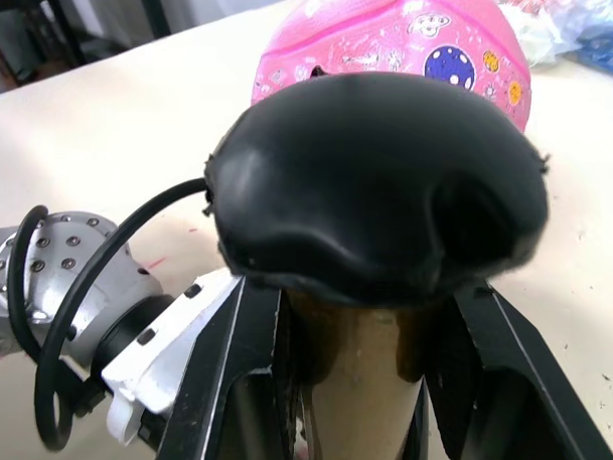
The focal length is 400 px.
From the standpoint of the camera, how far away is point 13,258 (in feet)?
0.542

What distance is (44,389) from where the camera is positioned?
0.459ft

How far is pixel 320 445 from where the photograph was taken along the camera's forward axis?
0.289 ft

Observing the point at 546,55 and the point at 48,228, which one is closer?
the point at 48,228

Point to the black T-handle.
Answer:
[378,184]

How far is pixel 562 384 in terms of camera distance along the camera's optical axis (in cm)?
5.8

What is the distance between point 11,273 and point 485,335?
18.2 cm

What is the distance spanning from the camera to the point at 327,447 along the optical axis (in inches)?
3.43

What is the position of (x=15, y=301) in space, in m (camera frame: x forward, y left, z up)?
(0.158, 0.119, -0.029)

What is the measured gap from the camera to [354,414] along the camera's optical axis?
0.078 m

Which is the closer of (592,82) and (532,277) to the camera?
(532,277)

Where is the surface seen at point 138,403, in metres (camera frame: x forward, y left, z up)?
(0.140, 0.060, -0.062)

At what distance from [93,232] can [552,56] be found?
1.686 ft

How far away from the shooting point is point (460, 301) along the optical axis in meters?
0.066

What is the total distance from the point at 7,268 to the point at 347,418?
0.169 metres

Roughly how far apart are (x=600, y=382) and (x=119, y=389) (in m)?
0.218

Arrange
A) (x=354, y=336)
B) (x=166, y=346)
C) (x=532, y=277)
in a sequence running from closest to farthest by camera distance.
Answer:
(x=354, y=336)
(x=166, y=346)
(x=532, y=277)

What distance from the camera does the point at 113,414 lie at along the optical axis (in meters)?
0.145
